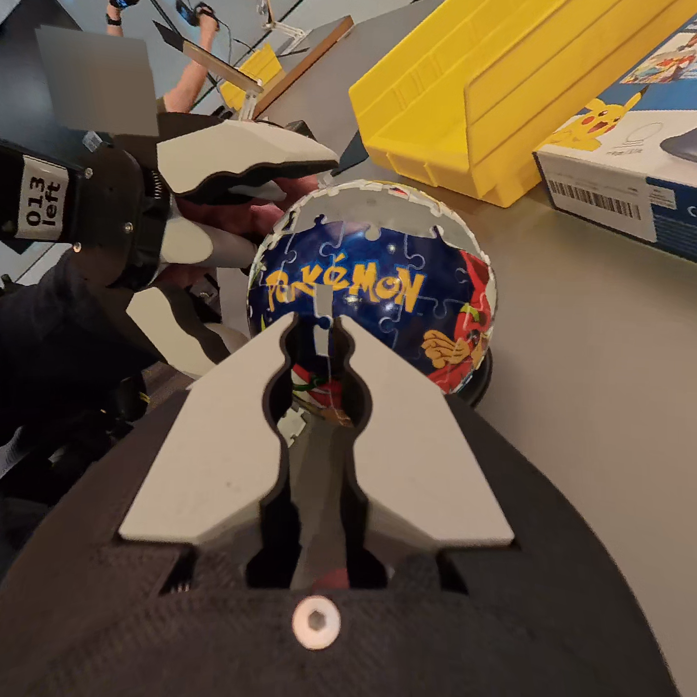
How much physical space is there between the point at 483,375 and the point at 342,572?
0.132 metres

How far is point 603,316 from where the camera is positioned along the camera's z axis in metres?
0.219

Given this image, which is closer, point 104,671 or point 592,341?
point 104,671

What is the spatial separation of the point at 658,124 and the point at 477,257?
0.129 meters

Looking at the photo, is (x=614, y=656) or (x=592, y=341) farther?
(x=592, y=341)

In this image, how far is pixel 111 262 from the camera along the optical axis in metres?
0.200

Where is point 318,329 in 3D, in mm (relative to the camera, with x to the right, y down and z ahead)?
(-13, -7, 154)

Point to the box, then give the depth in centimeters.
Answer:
[679, 173], 18.8 centimeters

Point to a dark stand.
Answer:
[481,381]

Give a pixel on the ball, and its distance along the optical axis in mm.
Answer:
[373,293], 151 mm

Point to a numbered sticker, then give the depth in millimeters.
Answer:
[43,201], 187 millimeters

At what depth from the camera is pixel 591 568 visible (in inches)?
2.47

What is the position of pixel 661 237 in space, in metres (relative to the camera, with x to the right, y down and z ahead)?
(0.159, -0.057, 0.217)

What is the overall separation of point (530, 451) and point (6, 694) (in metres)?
0.199

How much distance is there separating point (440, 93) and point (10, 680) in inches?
20.36

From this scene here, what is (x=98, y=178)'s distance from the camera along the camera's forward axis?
0.654ft

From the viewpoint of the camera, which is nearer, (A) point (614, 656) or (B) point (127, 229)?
(A) point (614, 656)

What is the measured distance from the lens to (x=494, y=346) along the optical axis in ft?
0.798

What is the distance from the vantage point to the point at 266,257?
176mm

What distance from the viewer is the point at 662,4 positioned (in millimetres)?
267

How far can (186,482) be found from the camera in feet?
0.227
